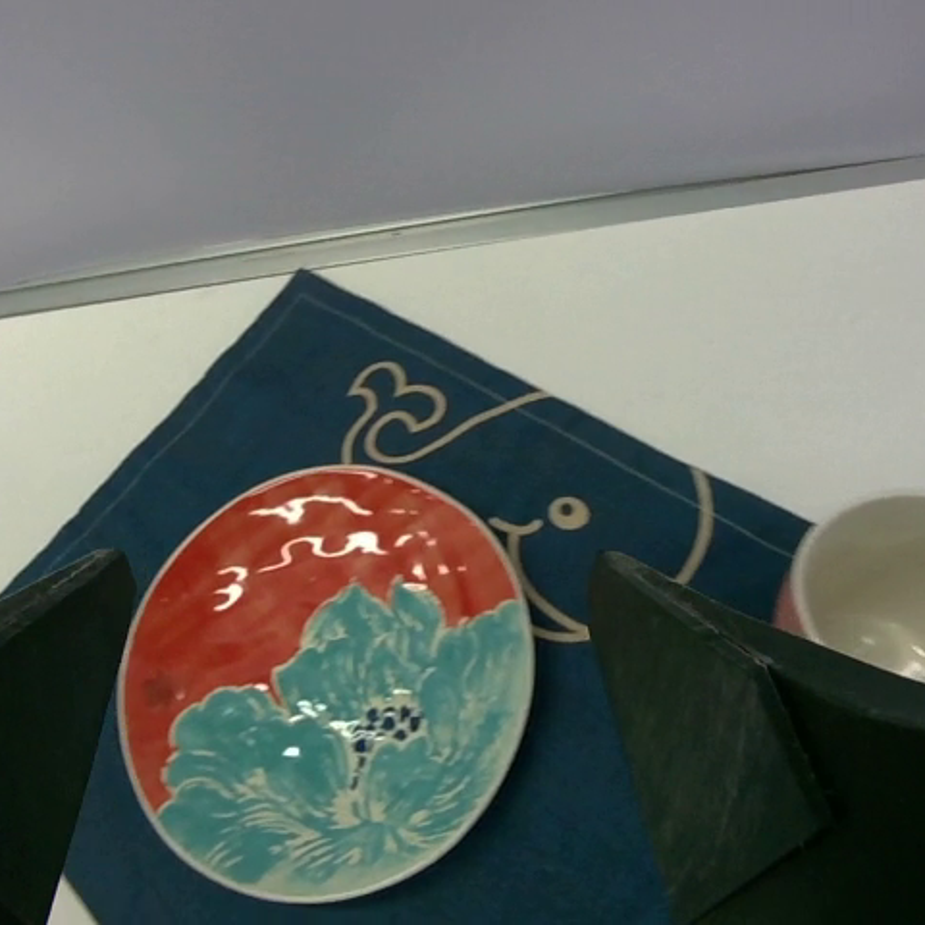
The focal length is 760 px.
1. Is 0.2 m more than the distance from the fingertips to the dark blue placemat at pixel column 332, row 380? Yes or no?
no
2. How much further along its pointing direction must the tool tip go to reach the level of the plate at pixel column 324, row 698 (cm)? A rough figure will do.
8
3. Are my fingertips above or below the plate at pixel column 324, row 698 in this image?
above
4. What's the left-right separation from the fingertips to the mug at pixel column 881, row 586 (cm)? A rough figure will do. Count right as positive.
+21
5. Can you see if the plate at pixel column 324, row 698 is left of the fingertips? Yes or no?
yes
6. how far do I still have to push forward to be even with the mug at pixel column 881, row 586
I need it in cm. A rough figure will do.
8
